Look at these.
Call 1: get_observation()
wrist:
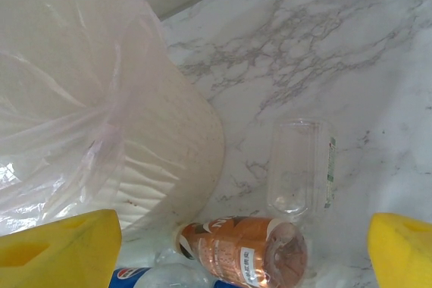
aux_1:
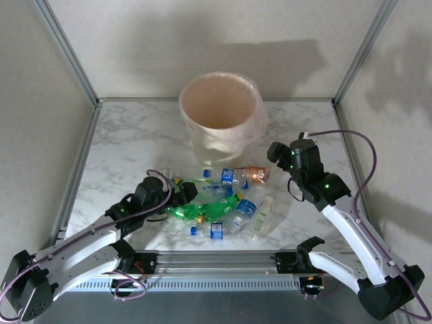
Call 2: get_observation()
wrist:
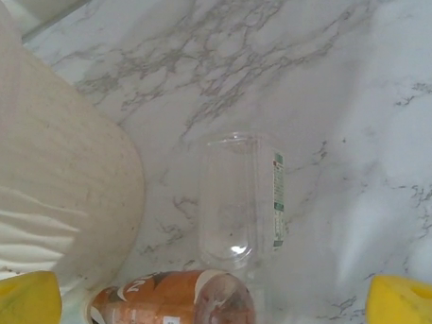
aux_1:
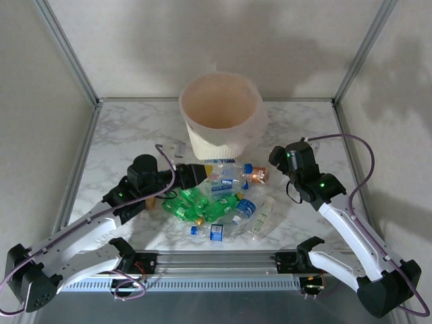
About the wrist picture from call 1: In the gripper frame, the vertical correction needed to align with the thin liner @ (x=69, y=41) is 4 centimeters up.
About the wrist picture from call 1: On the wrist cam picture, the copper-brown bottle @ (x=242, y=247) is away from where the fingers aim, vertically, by 12 centimeters down.
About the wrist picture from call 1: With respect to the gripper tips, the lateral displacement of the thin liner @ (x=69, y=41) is 9 centimeters left.
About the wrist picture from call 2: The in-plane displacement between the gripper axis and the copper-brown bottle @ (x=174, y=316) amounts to 2 centimeters left and 10 centimeters down.
